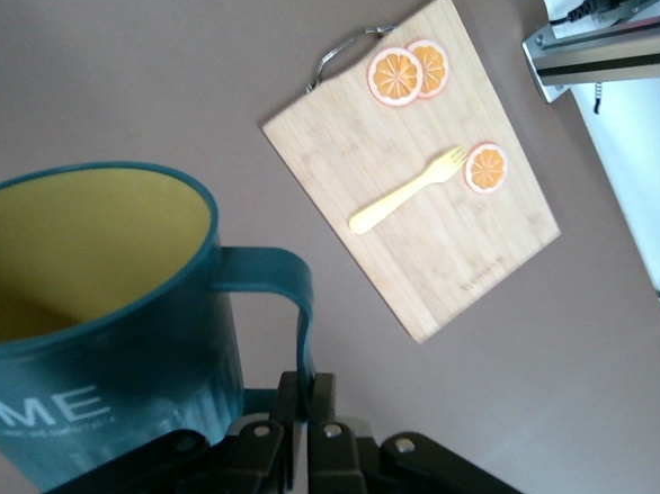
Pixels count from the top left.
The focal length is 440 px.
Compare the spot at pixel (211, 12) with the spot at pixel (499, 401): which one is closer to the camera? Tell me briefly. -> I'd say the spot at pixel (211, 12).
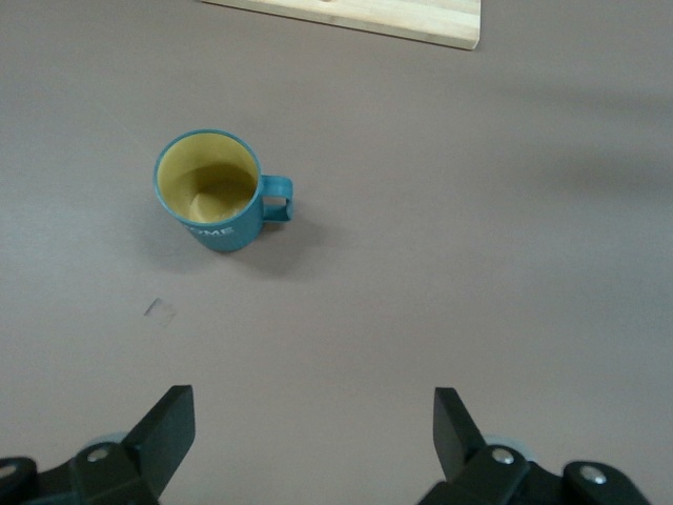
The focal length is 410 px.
Compare the spot at pixel (525, 42) with the spot at pixel (28, 422): which one is closer to the camera? Tell me briefly. -> I'd say the spot at pixel (28, 422).
